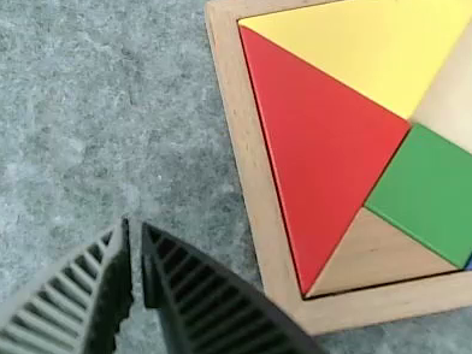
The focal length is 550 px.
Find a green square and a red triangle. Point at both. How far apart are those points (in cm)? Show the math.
Green square: pixel (437, 194), depth ~ 16.7 cm
Red triangle: pixel (317, 136), depth ~ 17.1 cm
Offset in the image plane ~ 4.0 cm
Depth offset = 17.1 - 16.7 = 0.4 cm
Straight-line distance = sqrt(offset in the image plane**2 + depth offset**2) = sqrt(4.0**2 + 0.4**2) = 4.0 cm
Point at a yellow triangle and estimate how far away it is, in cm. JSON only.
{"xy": [383, 36], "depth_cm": 17.8}
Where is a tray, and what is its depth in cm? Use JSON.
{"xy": [232, 119], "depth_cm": 17.4}
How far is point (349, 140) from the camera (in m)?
0.17
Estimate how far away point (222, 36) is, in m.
0.18
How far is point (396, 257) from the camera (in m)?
0.16
